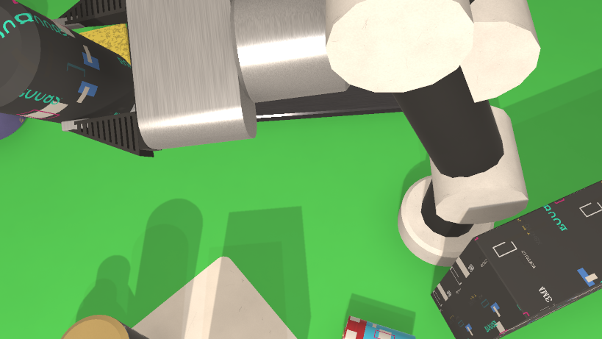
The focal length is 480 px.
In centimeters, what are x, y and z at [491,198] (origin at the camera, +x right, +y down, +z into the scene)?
(14.2, 2.2, 36.4)

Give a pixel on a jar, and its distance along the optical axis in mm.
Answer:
(37,65), 243 mm

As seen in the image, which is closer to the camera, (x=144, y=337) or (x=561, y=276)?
(x=561, y=276)

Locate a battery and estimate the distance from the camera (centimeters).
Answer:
(374,336), 42.5 centimeters

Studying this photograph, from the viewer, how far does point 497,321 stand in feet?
1.16

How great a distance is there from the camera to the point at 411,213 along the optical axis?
477 mm

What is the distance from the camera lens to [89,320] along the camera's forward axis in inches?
13.36

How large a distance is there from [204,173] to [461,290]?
0.985 feet

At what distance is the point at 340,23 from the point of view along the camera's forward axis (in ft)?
0.70

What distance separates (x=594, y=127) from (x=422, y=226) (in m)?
0.26

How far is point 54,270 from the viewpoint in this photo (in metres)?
0.50

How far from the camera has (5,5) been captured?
9.46 inches

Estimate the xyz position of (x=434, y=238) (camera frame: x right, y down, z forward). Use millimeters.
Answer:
(128, 66, 464)

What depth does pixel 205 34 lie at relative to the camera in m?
0.28

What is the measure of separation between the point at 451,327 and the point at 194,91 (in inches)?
12.86

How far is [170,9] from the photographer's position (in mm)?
279

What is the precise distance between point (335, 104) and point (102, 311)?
0.34m

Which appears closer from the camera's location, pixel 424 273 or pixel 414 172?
pixel 424 273

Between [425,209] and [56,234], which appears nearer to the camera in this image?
[425,209]
